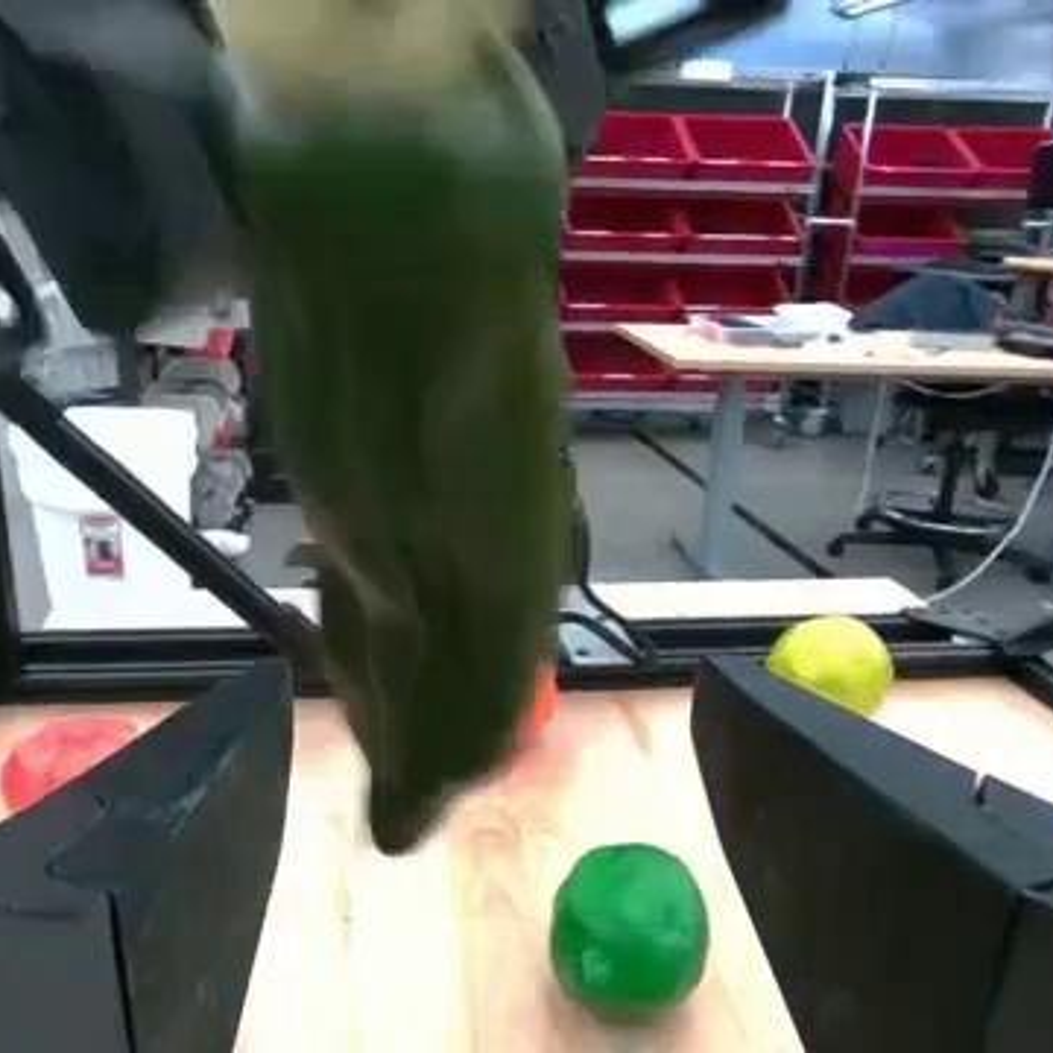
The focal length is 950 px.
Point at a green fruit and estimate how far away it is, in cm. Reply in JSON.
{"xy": [633, 905], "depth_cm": 37.7}
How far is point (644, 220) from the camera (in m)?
4.053
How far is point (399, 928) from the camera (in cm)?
43.7
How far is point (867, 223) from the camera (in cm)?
424.8
